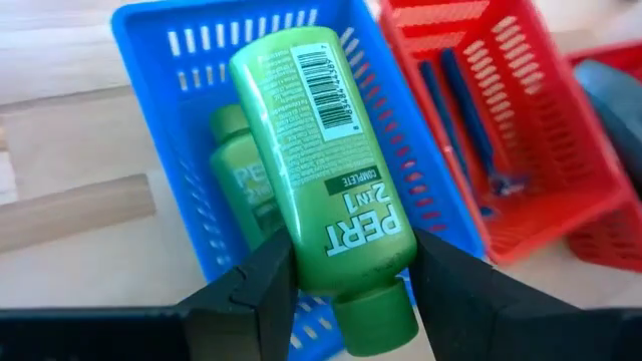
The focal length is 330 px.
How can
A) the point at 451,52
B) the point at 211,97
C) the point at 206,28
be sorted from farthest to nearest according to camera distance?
the point at 451,52 → the point at 211,97 → the point at 206,28

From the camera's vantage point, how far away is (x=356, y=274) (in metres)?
0.08

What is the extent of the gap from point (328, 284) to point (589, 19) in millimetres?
437

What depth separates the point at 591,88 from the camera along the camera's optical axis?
0.20 m

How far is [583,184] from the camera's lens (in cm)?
20.0

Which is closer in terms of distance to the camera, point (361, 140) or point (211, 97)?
point (361, 140)

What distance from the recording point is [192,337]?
0.04 meters

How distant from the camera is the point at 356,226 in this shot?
85 millimetres

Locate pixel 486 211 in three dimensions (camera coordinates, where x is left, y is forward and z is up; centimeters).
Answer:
(-10.6, 21.1, -1.8)

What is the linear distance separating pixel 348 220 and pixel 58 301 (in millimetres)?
145

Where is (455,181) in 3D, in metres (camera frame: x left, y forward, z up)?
(-0.064, 0.157, 0.001)

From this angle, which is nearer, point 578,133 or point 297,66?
point 297,66

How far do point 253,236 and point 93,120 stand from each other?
0.10 m

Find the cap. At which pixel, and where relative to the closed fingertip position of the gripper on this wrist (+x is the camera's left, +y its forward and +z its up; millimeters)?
(376, 321), offset (-3, -28, -16)

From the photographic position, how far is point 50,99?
16.3 centimetres

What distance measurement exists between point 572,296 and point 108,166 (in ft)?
1.03

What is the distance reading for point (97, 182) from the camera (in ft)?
0.52

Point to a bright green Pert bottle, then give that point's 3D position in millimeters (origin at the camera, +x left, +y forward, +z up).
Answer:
[320, 150], at (1, 88, 9)

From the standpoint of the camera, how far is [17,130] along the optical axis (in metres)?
0.16
